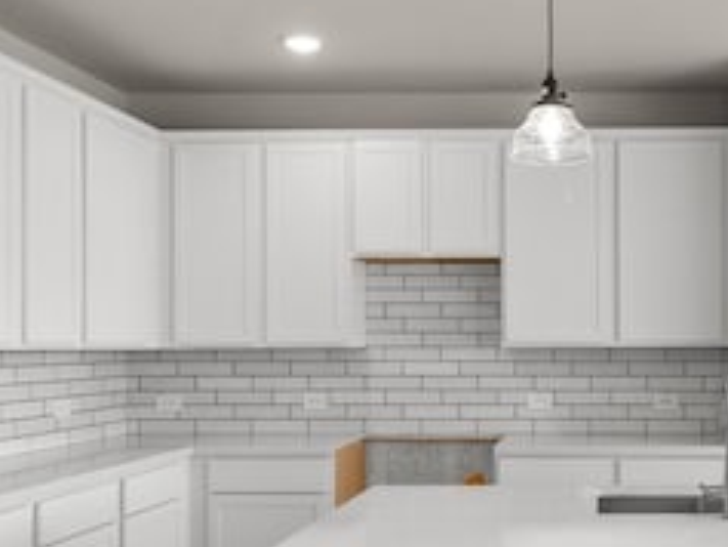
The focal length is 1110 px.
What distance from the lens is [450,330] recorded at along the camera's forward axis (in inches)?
220

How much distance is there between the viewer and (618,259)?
16.7 ft

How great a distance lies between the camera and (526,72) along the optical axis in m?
5.18

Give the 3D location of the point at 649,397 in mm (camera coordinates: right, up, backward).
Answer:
(1403, -616, -5317)

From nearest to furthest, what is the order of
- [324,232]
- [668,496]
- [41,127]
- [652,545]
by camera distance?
[652,545]
[668,496]
[41,127]
[324,232]

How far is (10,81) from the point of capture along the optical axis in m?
4.33

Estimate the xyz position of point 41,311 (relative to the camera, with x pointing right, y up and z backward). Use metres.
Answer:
(-1.16, -0.15, -4.49)

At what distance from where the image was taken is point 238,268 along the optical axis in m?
5.54

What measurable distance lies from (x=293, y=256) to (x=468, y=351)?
0.96 m

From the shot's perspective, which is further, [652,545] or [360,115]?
[360,115]

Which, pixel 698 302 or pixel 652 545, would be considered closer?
pixel 652 545

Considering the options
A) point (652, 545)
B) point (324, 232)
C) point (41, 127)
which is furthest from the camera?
point (324, 232)

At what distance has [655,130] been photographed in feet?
16.6

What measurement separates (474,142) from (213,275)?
1.39m

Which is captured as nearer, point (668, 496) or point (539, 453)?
point (668, 496)

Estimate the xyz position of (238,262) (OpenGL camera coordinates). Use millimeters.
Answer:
(-566, 45, -5538)

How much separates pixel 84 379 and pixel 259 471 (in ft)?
3.07

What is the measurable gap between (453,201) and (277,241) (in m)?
0.86

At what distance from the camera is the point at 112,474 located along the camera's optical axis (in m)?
4.52

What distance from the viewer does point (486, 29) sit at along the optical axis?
14.8ft

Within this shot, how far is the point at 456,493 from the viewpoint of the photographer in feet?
10.7

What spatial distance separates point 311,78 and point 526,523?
3.30 metres

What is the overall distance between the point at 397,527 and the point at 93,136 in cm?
278
